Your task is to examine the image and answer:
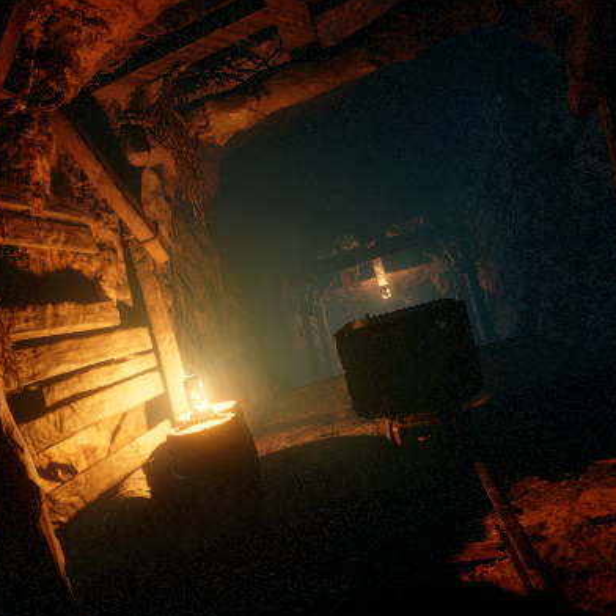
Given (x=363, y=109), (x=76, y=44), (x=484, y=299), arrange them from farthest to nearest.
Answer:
1. (x=484, y=299)
2. (x=363, y=109)
3. (x=76, y=44)

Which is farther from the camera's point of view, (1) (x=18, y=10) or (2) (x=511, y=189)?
(2) (x=511, y=189)

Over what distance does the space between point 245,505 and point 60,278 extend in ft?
8.27

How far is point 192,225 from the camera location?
799cm

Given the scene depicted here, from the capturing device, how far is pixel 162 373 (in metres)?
5.26

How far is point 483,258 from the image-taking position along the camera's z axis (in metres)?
13.2

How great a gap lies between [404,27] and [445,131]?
6.63 m

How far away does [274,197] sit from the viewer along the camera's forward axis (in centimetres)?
1145

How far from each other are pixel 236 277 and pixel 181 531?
6.61 m

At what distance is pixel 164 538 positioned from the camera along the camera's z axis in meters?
3.80

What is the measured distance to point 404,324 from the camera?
167 inches

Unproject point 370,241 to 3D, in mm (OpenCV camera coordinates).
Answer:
(1504, -1637, 13691)

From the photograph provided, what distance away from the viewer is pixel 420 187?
12.8m

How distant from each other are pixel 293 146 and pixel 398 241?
16.1 feet

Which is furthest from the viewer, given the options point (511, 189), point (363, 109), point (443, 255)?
point (443, 255)

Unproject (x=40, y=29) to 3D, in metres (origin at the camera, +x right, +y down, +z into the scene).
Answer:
(-1.91, -1.97, 3.60)

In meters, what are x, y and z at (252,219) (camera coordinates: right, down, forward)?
(-1.30, -1.93, 11.50)

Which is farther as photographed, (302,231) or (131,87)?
(302,231)

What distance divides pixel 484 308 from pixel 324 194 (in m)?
4.73

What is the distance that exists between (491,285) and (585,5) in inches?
412

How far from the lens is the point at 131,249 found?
5.13 metres

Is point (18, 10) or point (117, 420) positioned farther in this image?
point (117, 420)

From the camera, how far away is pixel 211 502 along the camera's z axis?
3721mm
